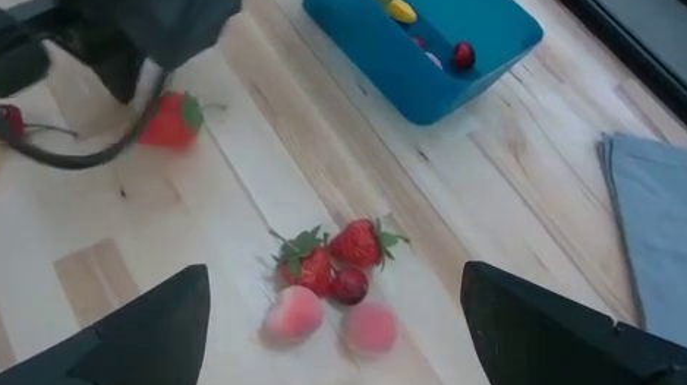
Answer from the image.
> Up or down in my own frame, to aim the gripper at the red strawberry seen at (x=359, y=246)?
For pointing at the red strawberry seen at (x=359, y=246), the required vertical shift in the gripper's frame is down.
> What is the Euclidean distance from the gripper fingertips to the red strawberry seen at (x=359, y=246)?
Around 8.0 inches to the red strawberry seen at (x=359, y=246).
